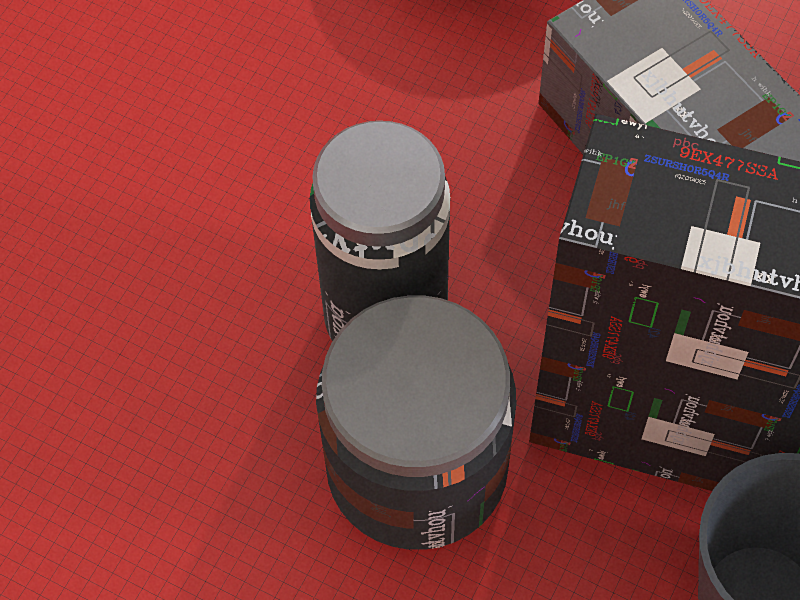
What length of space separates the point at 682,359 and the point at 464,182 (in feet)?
0.72

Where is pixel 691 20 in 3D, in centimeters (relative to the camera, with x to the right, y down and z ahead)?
(14.3, -13.7, 78.9)

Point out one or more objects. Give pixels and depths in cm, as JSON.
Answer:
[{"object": "jar", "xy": [378, 219], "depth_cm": 66.9}]

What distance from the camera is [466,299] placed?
31.61 inches

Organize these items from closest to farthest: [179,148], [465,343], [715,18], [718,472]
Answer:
[465,343] < [718,472] < [715,18] < [179,148]

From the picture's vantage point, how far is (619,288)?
2.005ft

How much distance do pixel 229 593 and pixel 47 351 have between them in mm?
156

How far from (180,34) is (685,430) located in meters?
0.36

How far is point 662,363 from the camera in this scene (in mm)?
655

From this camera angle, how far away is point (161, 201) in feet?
2.73

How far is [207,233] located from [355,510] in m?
0.18

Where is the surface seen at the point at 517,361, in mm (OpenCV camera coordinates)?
(57, 30, 787)

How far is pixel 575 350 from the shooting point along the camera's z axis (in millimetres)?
668

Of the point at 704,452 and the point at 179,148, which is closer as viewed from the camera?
the point at 704,452

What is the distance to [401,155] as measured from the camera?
68.3 centimetres

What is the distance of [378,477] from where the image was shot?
67.0cm

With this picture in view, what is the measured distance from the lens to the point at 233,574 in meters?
0.74

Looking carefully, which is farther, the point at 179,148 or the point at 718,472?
the point at 179,148
